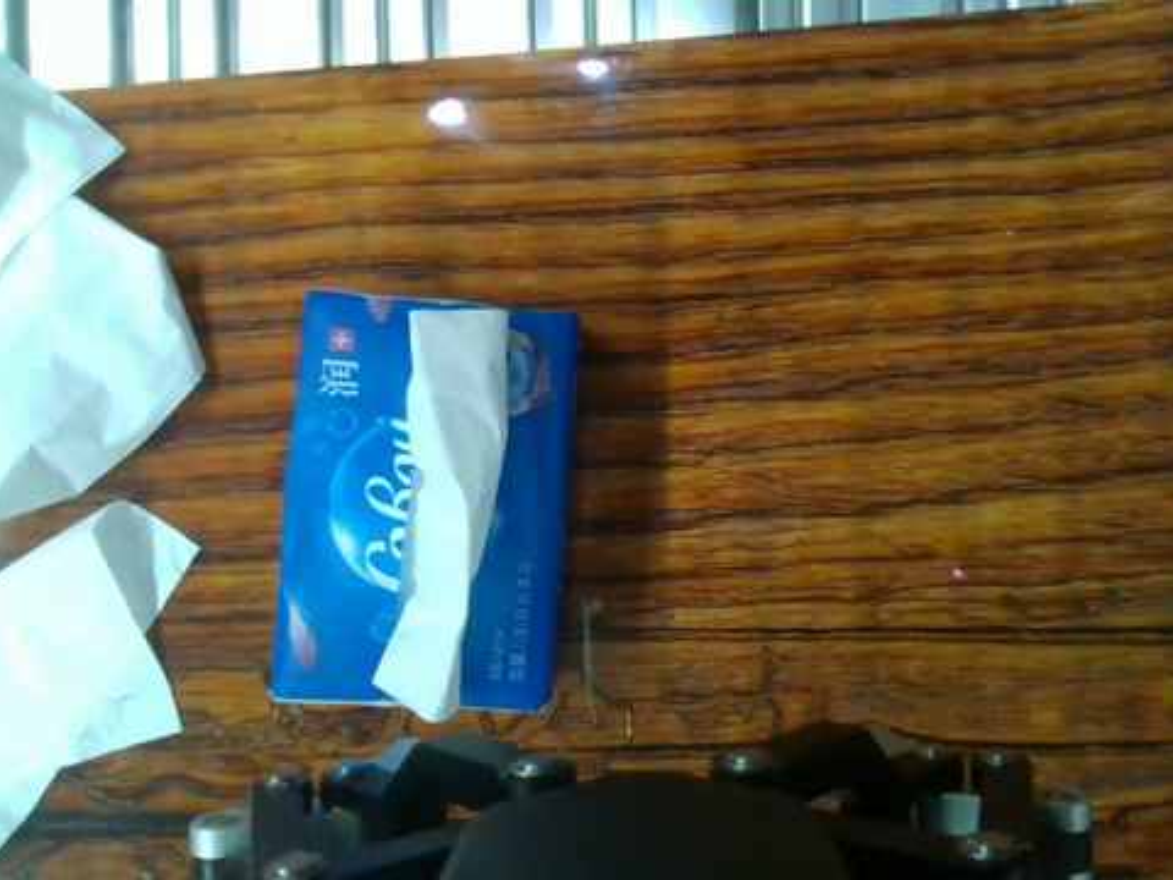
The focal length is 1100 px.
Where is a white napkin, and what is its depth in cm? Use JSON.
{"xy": [455, 399], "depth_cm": 35.0}
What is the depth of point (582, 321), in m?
0.420
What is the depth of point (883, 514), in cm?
42.1
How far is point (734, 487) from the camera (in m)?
0.421
